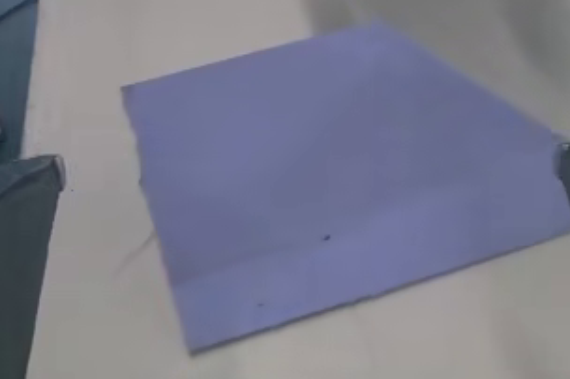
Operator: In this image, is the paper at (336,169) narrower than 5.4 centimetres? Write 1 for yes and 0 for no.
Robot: 0
